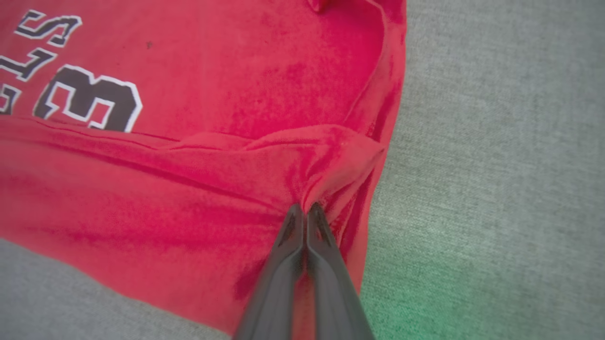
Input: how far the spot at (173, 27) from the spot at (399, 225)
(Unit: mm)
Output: 161 mm
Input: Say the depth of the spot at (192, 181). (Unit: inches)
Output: 4.2 in
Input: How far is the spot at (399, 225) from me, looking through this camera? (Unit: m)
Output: 0.097 m
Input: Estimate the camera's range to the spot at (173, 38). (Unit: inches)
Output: 5.1 in
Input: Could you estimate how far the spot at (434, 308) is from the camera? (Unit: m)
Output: 0.089 m
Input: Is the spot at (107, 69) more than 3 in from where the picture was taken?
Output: yes
